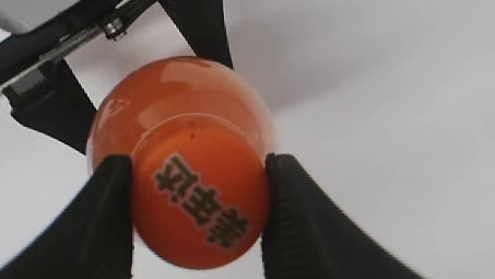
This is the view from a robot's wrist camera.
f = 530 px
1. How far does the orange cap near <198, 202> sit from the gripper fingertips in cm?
1.6cm.
